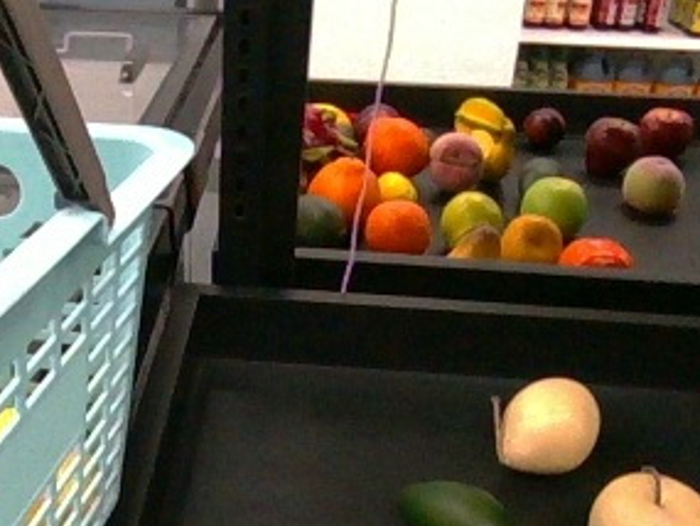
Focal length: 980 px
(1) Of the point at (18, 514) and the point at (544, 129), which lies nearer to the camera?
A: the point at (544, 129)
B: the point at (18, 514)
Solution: B
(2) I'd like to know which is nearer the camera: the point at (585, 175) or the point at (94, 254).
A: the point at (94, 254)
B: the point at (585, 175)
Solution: A
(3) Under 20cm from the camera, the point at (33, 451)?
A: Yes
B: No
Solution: B
